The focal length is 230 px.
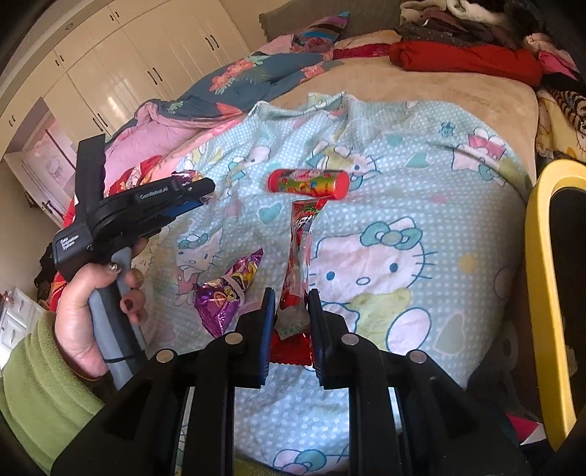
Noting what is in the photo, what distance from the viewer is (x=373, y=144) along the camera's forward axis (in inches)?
9.61

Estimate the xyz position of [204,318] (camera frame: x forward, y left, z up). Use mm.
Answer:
(167, 71, -64)

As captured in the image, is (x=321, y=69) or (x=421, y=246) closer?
(x=421, y=246)

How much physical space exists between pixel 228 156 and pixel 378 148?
0.264 meters

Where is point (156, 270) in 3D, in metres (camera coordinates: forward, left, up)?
(0.287, 0.199, -0.045)

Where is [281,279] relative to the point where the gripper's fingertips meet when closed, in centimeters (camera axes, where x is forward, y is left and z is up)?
(5.6, 0.9, 0.4)

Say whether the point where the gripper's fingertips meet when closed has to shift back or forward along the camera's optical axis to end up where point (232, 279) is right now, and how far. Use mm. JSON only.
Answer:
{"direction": "forward", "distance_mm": 54}

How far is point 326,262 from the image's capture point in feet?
0.578

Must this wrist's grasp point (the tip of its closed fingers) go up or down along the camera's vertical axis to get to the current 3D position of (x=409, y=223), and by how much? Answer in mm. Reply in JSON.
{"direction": "up", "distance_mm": 50}

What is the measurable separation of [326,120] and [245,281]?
0.951 feet

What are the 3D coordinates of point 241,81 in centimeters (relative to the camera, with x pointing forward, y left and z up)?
(69.0, 19.2, 61.3)

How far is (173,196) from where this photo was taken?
0.168m

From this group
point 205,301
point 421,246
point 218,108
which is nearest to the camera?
point 421,246

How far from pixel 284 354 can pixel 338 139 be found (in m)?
0.283

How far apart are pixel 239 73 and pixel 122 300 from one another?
92.2 centimetres

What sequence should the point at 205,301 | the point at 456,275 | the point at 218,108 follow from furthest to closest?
1. the point at 218,108
2. the point at 205,301
3. the point at 456,275

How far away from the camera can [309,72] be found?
28.93 inches

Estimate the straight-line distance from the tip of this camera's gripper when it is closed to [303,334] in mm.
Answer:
29

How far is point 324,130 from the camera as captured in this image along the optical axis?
317 millimetres

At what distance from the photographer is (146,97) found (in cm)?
174.7

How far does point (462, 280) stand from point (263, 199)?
22.8 centimetres

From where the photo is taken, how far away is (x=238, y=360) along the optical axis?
0.069 meters

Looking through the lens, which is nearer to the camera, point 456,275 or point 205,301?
point 456,275

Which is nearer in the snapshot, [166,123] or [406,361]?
[406,361]

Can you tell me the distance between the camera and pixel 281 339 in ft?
0.333

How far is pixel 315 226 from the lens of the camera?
209 millimetres

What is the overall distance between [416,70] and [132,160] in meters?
1.229
